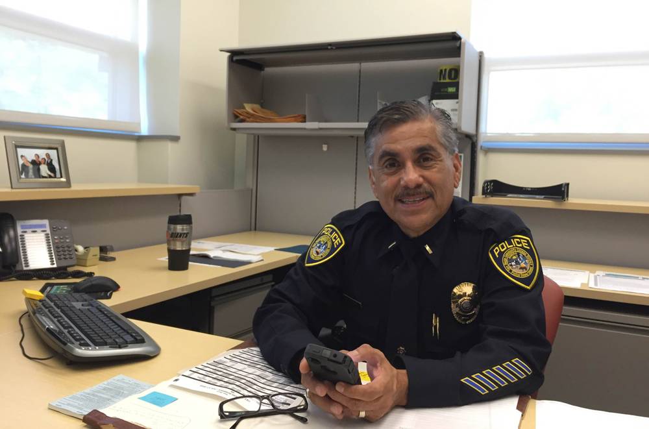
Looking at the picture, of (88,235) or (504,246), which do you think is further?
(88,235)

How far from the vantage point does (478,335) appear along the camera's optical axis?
3.90 feet

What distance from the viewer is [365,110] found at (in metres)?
2.99

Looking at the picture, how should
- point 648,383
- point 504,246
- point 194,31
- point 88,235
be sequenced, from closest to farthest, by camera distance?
point 504,246 → point 648,383 → point 88,235 → point 194,31

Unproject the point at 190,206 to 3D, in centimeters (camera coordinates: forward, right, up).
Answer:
(279, -70, 4)

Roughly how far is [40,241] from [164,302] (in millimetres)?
499

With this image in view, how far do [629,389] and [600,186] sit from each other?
3.40 ft

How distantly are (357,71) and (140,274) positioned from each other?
66.6 inches

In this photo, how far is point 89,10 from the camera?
2688 millimetres

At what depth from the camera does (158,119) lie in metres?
2.98

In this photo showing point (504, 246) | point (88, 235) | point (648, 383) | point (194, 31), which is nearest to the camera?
point (504, 246)

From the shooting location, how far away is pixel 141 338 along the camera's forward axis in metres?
1.16

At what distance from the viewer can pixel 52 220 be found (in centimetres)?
205

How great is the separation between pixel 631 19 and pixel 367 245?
6.64ft

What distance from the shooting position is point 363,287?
4.29 feet

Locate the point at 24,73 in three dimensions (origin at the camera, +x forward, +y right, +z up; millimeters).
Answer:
(2373, -1324, 621)

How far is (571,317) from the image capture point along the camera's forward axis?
78.0 inches

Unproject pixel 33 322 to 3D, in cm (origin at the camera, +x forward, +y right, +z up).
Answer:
(129, -70, -26)

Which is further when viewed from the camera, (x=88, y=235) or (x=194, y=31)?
(x=194, y=31)

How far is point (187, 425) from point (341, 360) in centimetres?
26

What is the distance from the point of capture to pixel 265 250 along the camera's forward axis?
2.55 metres

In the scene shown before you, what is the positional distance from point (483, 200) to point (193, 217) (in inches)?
57.9

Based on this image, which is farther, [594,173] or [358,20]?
[358,20]
